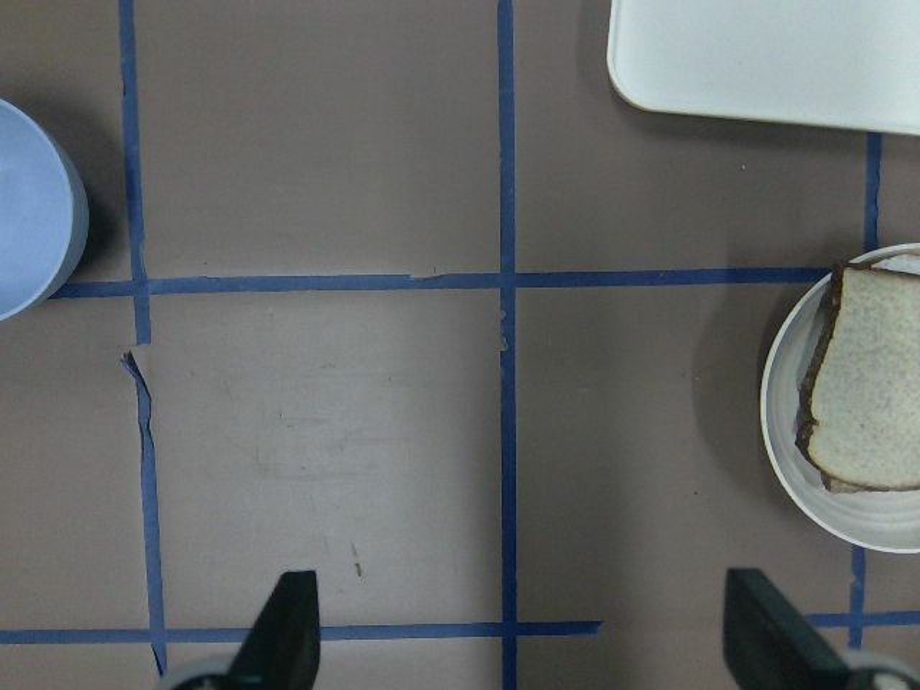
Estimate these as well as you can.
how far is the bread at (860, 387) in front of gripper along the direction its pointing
25.8 centimetres
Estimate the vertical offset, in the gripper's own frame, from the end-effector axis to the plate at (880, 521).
down by 9.1 centimetres
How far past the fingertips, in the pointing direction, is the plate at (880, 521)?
28.0 centimetres
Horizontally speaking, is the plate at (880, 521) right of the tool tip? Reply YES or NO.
YES
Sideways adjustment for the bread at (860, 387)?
right by 23.7 centimetres
